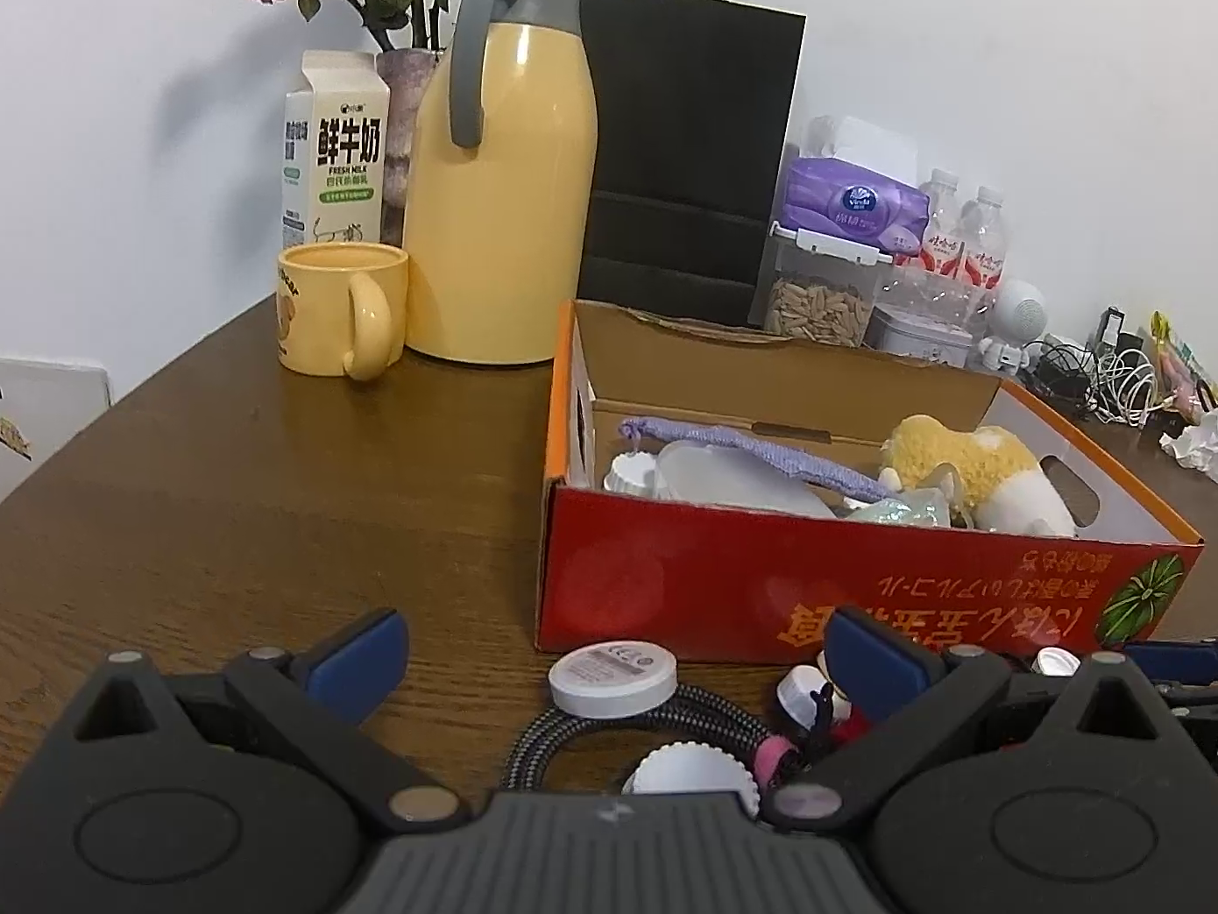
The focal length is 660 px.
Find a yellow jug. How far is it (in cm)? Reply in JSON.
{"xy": [499, 182], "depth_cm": 40.6}
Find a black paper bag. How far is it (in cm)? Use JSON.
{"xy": [683, 146], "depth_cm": 53.4}
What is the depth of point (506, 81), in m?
0.377
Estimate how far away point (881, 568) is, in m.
0.212
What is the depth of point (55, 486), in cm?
24.8
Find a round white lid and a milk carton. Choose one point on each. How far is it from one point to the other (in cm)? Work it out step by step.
Round white lid: pixel (612, 669), depth: about 19.6 cm
Milk carton: pixel (332, 146), depth: about 45.3 cm
Offset in the image plane: about 39.0 cm
Depth offset = 45.3 - 19.6 = 25.7 cm
Straight-line distance = sqrt(offset in the image plane^2 + depth offset^2) = sqrt(39.0^2 + 25.7^2) = 46.7 cm
